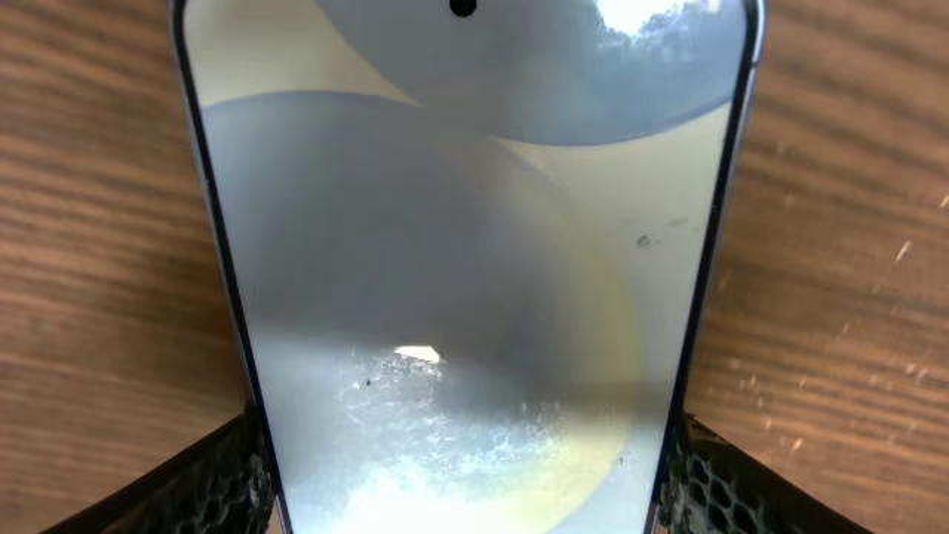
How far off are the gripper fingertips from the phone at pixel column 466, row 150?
2.3 in

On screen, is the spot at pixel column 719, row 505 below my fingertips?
yes

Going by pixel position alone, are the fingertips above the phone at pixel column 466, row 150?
no

